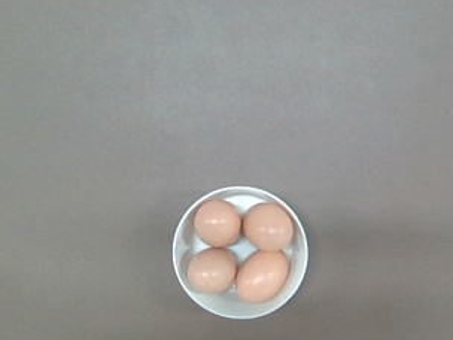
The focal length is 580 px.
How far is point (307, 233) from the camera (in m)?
0.550
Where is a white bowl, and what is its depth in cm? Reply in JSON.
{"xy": [225, 303], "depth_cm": 51.8}
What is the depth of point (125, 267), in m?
0.556
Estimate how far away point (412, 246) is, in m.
0.552
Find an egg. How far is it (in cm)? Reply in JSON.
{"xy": [268, 227], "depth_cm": 49.8}
